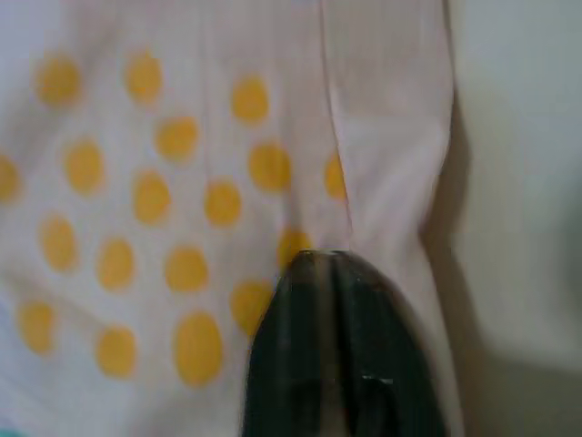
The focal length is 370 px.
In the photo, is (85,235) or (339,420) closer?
(339,420)

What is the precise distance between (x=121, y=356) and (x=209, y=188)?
0.050 meters

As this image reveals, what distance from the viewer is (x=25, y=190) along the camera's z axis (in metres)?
0.101

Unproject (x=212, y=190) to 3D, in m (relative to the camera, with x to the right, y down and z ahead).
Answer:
(-0.020, -0.006, 0.096)

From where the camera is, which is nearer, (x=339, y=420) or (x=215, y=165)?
(x=339, y=420)

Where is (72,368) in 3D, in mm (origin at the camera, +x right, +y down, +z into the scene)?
(-63, 45, 107)

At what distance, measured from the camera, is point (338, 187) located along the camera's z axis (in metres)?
0.108

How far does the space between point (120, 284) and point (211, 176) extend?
0.042m

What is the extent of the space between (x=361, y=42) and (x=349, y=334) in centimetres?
7.6

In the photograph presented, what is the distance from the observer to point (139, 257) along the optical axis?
0.107m

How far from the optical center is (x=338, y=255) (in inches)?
3.53

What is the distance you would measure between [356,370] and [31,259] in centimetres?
9.3

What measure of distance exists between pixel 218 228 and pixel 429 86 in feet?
0.228

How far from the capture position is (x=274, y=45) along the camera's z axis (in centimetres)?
10.3

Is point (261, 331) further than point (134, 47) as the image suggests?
No

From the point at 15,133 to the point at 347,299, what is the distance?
0.099m

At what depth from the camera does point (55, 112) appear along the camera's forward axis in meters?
0.110

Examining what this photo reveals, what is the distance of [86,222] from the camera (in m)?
0.112

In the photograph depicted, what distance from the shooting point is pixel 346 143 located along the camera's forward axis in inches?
4.13

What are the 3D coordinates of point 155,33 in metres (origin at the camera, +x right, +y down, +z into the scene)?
(-0.039, -0.053, 0.108)

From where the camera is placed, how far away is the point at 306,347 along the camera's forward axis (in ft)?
0.237
